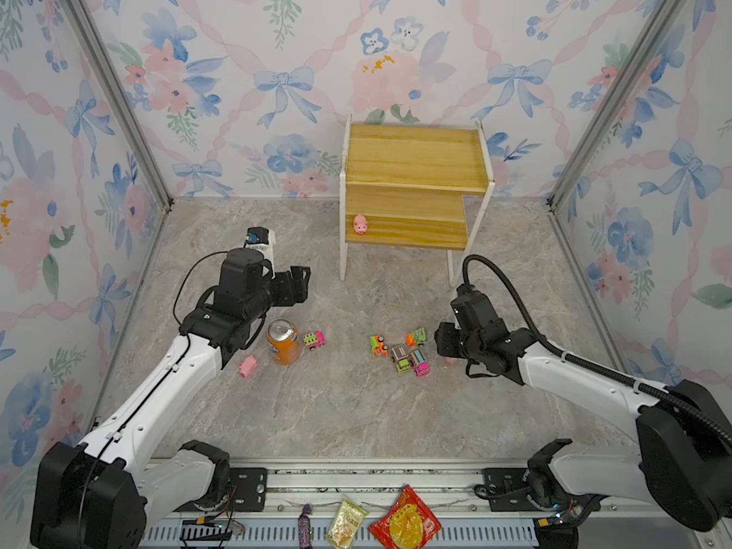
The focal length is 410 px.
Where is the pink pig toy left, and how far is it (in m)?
(249, 364), 0.891 m
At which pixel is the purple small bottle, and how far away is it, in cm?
(306, 508), 73.5 cm
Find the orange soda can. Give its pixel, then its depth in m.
(282, 341), 0.835 m
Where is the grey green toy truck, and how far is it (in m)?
(402, 359), 0.888 m
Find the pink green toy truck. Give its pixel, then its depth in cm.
(313, 340), 91.7 cm
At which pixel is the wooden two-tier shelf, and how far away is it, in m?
(428, 187), 0.797 m
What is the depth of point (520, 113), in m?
1.049
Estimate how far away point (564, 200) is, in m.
1.226
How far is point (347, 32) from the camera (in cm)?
89.9
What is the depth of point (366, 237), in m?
0.927
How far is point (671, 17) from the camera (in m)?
0.829
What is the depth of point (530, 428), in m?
0.832
